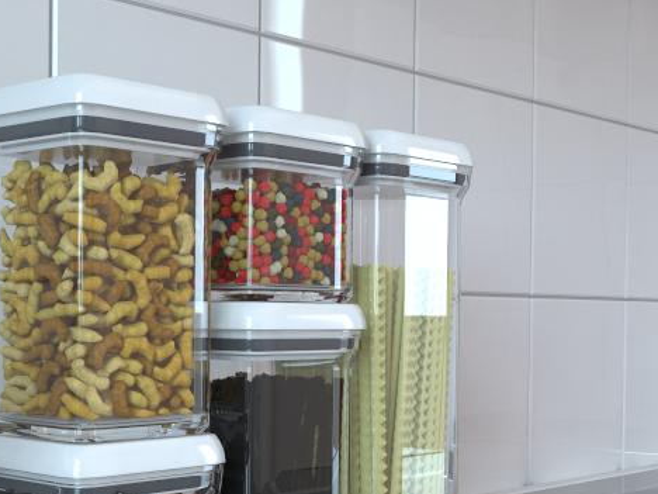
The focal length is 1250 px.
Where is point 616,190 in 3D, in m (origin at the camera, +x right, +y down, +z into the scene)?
(0.30, -0.06, 1.33)

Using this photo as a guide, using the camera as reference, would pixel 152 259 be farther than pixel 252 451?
No

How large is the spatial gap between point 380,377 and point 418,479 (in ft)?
0.23

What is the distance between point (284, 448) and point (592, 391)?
718 mm

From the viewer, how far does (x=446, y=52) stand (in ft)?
3.63

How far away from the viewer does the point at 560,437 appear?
1238mm

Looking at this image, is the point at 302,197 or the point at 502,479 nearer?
the point at 302,197

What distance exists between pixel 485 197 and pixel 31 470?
2.21 ft

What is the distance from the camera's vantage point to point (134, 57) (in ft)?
2.76

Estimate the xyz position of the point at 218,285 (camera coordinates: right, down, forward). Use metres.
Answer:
(-0.06, 0.02, 0.64)

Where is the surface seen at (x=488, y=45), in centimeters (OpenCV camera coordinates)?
(15, -18, 116)

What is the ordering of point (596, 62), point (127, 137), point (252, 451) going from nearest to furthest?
point (127, 137) < point (252, 451) < point (596, 62)

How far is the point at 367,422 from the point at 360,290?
75 mm

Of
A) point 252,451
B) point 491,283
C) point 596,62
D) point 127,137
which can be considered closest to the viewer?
point 127,137

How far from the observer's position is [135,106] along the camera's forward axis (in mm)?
562

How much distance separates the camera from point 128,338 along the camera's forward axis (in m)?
0.56

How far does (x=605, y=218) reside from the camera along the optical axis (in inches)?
51.7

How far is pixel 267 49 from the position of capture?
36.9 inches

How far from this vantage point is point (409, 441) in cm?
71

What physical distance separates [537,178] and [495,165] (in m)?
0.07

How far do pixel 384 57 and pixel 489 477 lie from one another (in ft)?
1.30

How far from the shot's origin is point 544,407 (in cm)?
122
